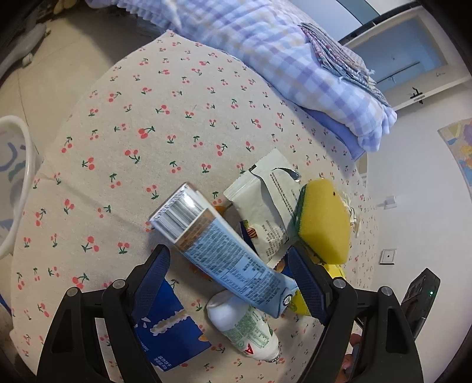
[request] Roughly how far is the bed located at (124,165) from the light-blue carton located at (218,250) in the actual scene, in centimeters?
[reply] 11.8cm.
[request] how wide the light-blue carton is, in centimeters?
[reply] 3.0cm.
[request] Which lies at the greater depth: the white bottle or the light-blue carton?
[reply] The white bottle.
